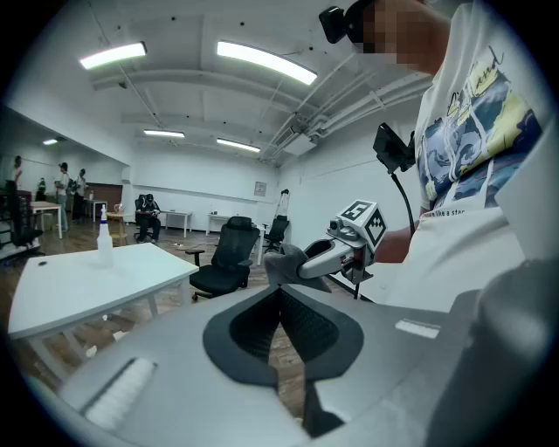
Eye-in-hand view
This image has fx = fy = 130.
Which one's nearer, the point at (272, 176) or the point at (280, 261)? The point at (280, 261).
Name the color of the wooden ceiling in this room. The ceiling doesn't look wooden; it is a white-painted ceiling with exposed beams and pipes.
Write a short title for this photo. Gripper demonstration in a bright workspace
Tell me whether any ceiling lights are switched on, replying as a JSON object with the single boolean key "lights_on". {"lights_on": true}
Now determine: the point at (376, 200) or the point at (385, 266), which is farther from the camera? The point at (376, 200).
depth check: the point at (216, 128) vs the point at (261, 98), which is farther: The point at (216, 128).
